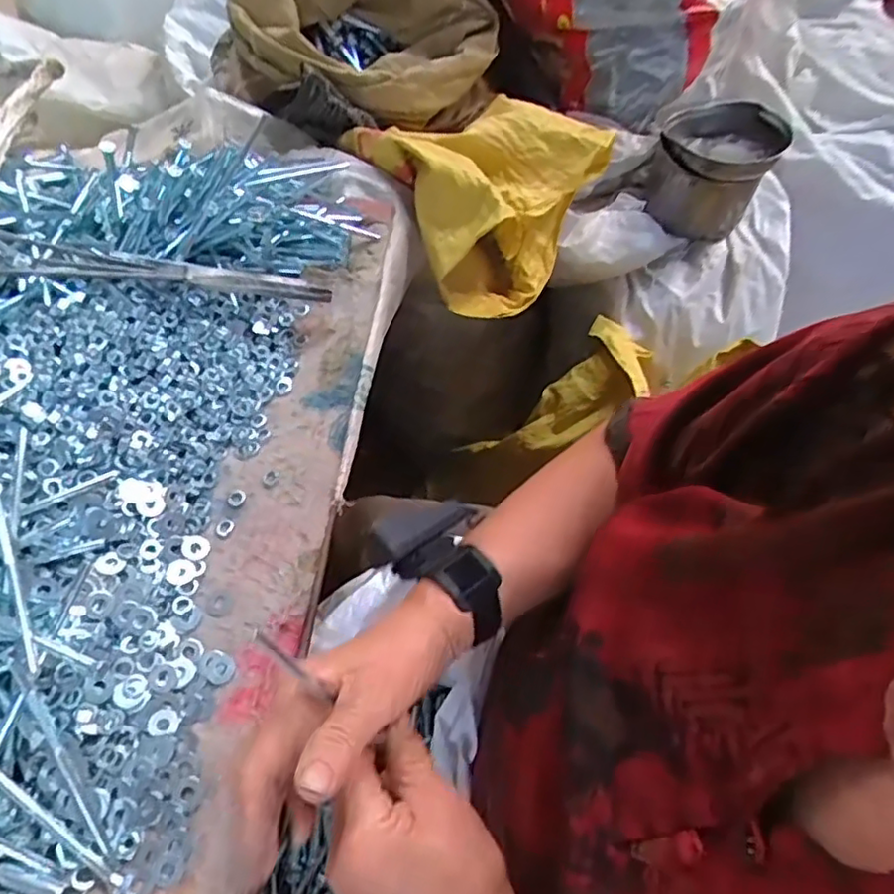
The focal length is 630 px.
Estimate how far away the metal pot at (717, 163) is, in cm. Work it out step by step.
Edge pixels: (754, 102), (668, 233)
Physical span ~ 20.5 cm
Span in the image = sqrt((754 - 668)**2 + (233 - 102)**2) = 157 px
Distance = focal length * physical span / span in the image = 630 * 20.5 / 157 = 82.3 cm
